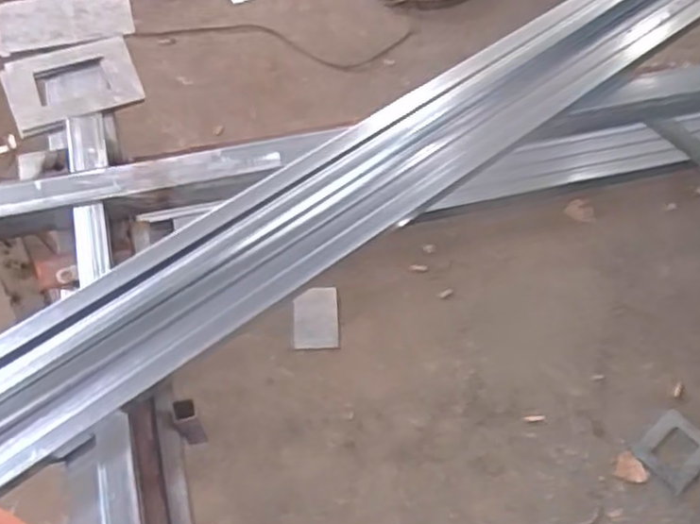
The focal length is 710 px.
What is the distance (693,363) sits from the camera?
5.544 ft

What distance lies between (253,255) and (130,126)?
1558mm

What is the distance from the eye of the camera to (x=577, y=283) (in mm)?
1792

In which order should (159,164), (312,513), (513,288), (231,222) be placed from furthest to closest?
(513,288), (312,513), (159,164), (231,222)

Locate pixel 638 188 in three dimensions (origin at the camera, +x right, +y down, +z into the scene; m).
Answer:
(0.774, -0.193, 1.977)

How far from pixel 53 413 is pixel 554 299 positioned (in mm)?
1407

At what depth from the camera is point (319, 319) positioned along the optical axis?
1680 mm

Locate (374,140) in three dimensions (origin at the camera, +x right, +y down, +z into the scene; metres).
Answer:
(0.024, -0.125, 0.751)

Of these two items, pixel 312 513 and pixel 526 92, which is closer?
pixel 526 92

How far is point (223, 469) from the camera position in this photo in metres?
1.433

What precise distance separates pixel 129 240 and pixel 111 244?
0.087 feet

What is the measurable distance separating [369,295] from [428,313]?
0.486 feet

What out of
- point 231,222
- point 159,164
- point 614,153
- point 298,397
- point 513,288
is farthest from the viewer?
point 614,153

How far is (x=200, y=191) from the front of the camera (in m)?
0.773

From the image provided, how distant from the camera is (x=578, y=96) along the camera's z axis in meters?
0.852

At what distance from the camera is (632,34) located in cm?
90.7

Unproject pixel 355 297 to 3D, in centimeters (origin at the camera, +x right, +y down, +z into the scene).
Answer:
(1.2, 9.0, 172.3)

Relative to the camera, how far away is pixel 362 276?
1751 mm

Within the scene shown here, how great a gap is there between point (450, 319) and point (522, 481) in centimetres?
42.3

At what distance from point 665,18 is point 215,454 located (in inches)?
43.37

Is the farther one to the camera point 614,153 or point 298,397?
point 614,153

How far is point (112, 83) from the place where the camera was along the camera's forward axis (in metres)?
0.908

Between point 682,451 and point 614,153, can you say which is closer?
point 682,451
